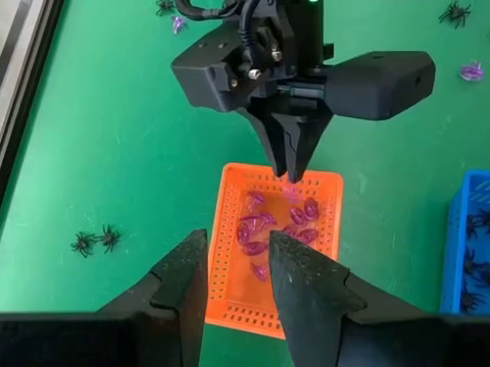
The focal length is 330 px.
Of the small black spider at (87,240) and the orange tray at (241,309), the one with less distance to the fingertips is the orange tray.
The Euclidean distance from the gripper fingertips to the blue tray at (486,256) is 32 cm.
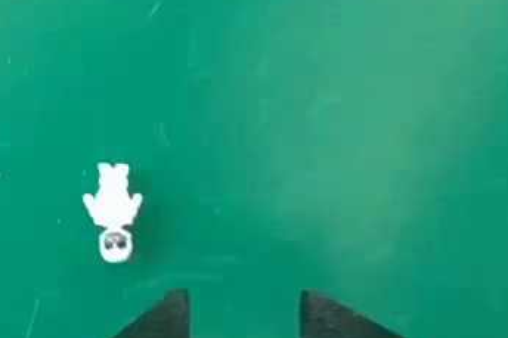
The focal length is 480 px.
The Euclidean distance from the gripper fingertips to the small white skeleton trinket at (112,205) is 9 cm.
